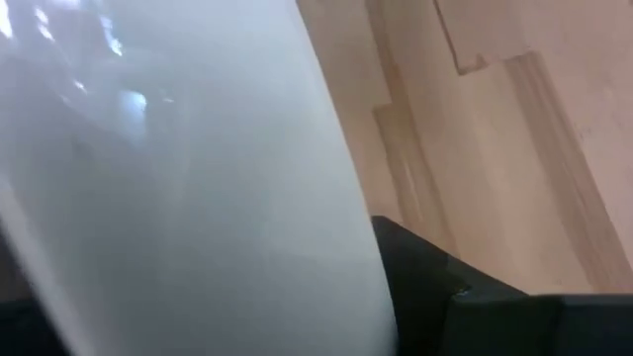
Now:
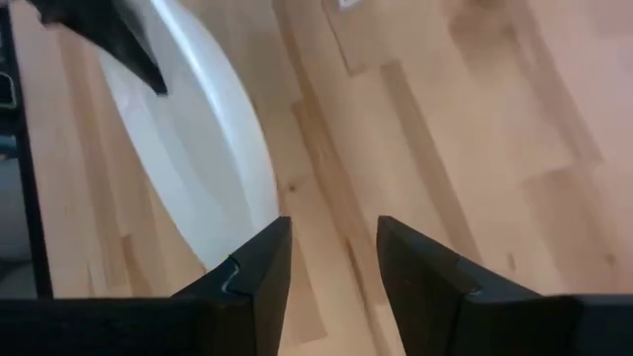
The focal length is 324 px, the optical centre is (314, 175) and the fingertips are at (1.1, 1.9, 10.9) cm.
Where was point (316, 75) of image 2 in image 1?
[413, 73]
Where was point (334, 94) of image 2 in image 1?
[436, 98]
